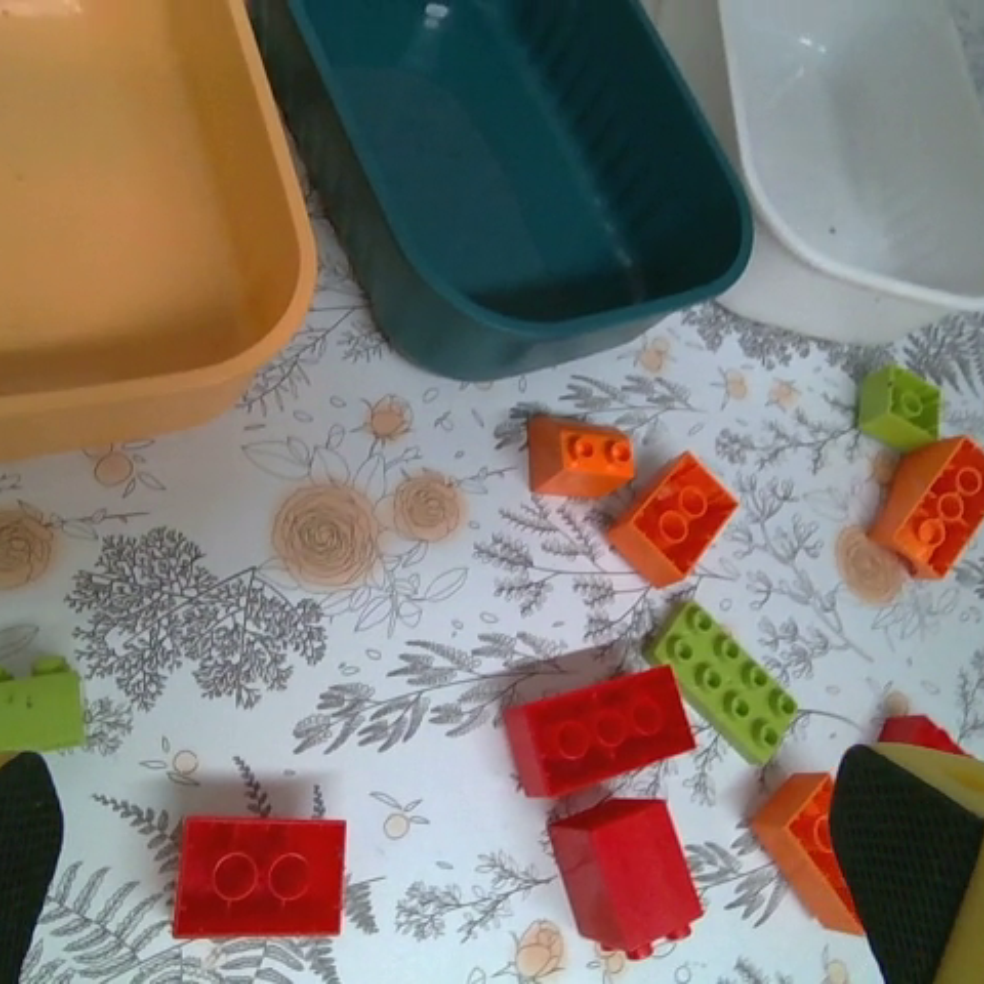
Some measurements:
1. In a 180-degree rotated copy of this photo, is the gripper to the left of the red lego @ column 587, row 736?
No.
2. Reading the photo row by row from the bottom, which of the green lego @ column 3, row 712 or the orange lego @ column 687, row 507 would you reach first?
The green lego.
3. If a spotlight crossed the photo starting at the right edge, would it light the green brick @ column 728, row 685 before or after lighting the centre?
Before.
4. Suppose the green lego @ column 3, row 712 and the orange lego @ column 687, row 507 were aligned directly in front of the lens, one behind the other. Which would hide the other, the green lego @ column 3, row 712 or the orange lego @ column 687, row 507?
The green lego.
5. Does nudging the orange lego @ column 687, row 507 on its right side, as the camera sees it, move it closer or farther, relative to the green lego @ column 3, row 712?
Closer.
6. If a loop walks image rows from top to bottom, which of the green brick @ column 728, row 685 or the orange lego @ column 687, row 507 does it hit last?
The green brick.
